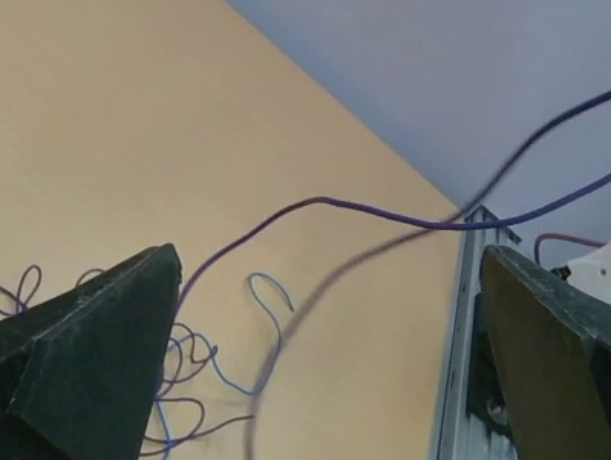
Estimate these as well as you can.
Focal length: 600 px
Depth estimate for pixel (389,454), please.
52.4 cm
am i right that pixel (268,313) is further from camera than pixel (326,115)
No
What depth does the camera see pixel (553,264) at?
96.6 cm
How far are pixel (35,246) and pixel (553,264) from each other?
79.9 cm
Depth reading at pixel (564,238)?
92.9 cm
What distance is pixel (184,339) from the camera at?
46.6 cm
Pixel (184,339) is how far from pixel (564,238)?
68.6 cm
